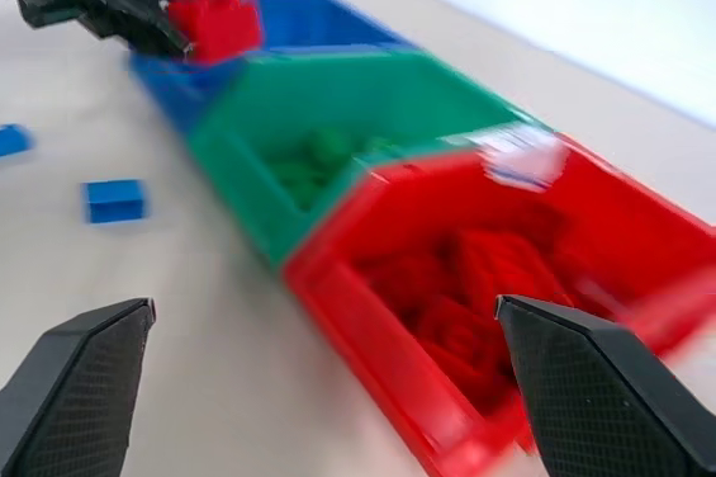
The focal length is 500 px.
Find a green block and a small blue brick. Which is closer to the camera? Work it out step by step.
Green block: pixel (317, 141), depth ~ 33.0 cm
Small blue brick: pixel (112, 201), depth ~ 27.9 cm
Depths: 27.9 < 33.0
Answer: small blue brick
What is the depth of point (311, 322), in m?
0.253
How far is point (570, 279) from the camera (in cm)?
25.3
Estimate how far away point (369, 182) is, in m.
0.222
